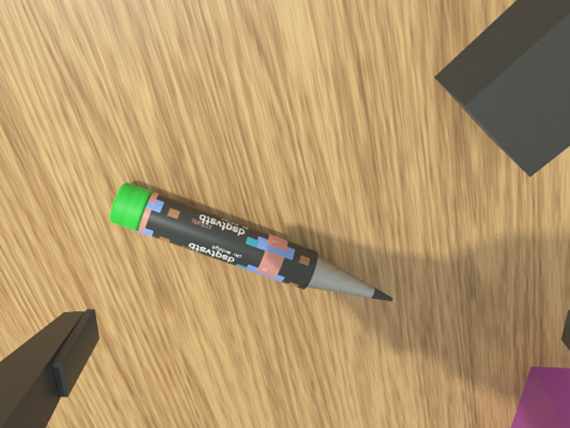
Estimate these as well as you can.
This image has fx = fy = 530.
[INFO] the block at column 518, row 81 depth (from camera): 14.9 centimetres
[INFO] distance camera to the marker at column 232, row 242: 20.0 centimetres
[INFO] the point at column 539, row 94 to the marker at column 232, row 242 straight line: 11.3 centimetres
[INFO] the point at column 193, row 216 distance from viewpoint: 19.9 centimetres
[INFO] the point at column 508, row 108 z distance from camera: 15.3 centimetres
